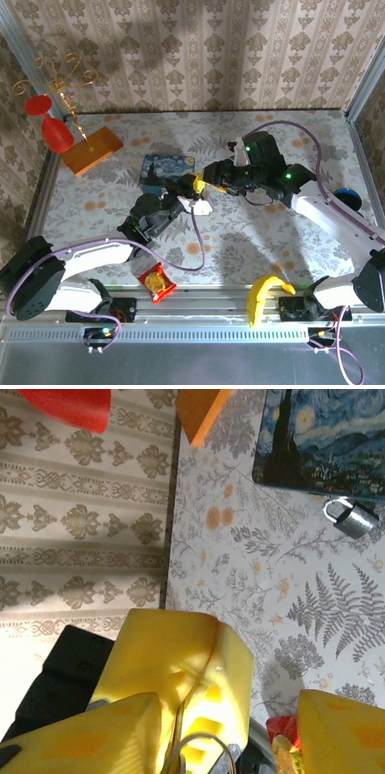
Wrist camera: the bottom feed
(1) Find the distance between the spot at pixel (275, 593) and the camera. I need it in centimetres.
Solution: 41.7 cm
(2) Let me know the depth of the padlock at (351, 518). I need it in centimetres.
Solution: 29.2 cm
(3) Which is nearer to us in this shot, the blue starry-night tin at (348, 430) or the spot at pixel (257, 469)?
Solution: The blue starry-night tin at (348, 430)
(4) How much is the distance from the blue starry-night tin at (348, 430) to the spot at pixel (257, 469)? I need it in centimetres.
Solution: 10.7 cm
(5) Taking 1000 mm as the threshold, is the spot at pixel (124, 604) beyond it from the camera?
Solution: No
